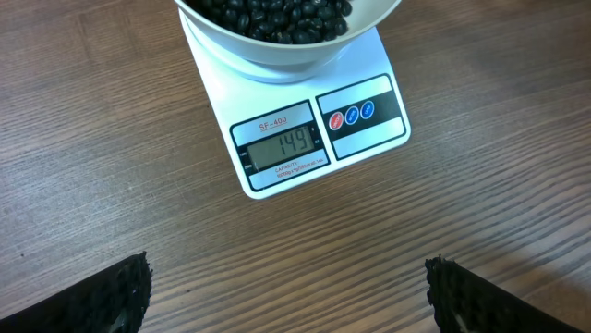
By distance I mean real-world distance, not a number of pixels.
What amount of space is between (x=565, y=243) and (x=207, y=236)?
341 mm

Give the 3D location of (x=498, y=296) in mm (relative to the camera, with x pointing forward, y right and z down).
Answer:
(70, 48, 30)

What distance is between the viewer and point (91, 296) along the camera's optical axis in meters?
0.07

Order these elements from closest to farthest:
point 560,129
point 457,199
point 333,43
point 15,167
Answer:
point 333,43 → point 15,167 → point 457,199 → point 560,129

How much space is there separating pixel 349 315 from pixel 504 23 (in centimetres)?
32.1

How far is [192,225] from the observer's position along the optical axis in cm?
24.4

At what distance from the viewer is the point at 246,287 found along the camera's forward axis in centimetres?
24.7

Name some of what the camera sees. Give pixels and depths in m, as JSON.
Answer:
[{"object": "scale", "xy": [369, 138], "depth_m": 0.252}]

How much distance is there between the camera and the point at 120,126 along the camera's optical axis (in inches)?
9.50

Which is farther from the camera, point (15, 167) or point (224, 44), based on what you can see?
point (15, 167)

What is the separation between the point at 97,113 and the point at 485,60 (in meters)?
0.36

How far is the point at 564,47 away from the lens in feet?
1.01

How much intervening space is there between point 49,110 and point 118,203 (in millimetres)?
92

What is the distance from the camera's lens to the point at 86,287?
69 millimetres

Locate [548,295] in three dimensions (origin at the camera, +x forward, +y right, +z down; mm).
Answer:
(285, 242, 123)

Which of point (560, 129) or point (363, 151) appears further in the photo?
point (560, 129)

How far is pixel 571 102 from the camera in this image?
11.94 inches

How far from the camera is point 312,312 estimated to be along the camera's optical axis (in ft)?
0.83
